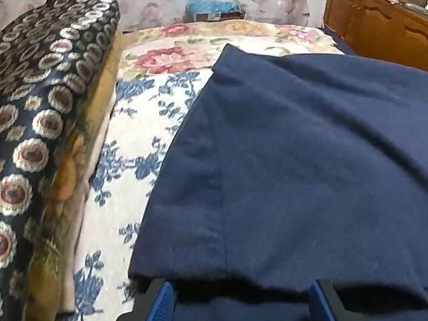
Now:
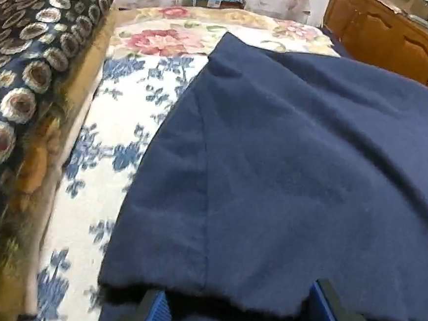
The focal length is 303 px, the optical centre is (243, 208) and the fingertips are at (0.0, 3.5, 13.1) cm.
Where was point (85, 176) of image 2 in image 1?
[110, 187]
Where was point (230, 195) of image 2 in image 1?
[243, 190]
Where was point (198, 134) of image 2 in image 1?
[209, 139]
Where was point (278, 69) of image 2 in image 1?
[279, 73]
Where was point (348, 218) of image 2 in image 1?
[356, 200]
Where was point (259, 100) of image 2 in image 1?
[262, 103]
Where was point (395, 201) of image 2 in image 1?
[402, 182]
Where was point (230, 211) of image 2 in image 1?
[244, 204]
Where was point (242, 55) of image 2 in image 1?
[243, 64]
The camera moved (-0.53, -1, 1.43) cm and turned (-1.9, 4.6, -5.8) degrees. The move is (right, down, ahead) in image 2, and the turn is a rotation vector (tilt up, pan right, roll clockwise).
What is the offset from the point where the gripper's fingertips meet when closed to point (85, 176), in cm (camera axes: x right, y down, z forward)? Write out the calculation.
In image 1: (110, 187)
Lens distortion: significant, but it mostly cancels in the depth
With the camera's turn undone = (110, 187) rotated by (1.9, -4.6, 5.8) degrees = (83, 161)
Disparity in y = 161 - 176 = -15 px
Pixels from centre = 161 - 208 = -47 px
Depth = (focal length · move down - pixels from centre · move ahead) / disparity = (303 · (-1) - (-47) · 1.43) / (-15) = (-303 - (-67.21)) / (-15) = -235.79 / (-15) = 15.7 cm
Right of the camera ≈ -9.1 cm
Down from the camera ≈ -1.8 cm
Offset = (right, down, depth) - fingertips = (-9.1, -1.8, 15.7) - (0.0, 3.5, 13.1) = (-9.1, -5.3, 2.6) cm
Would the fingertips close on that exact spot? no
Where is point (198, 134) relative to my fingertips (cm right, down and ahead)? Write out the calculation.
In image 1: (209, 139)
Lens distortion: too large to triangulate
Depth ≈ 16.4 cm
Right of the camera = (x - centre x) · depth / focal length = (198 - 243) · 16.4 / 303 = -2.4 cm
Down from the camera = (y - centre y) · depth / focal length = (134 - 208) · 16.4 / 303 = -4.0 cm
Offset = (right, down, depth) - fingertips = (-2.4, -4.0, 16.4) - (0.0, 3.5, 13.1) = (-2.4, -7.5, 3.3) cm
Would the fingertips close on that exact spot? no
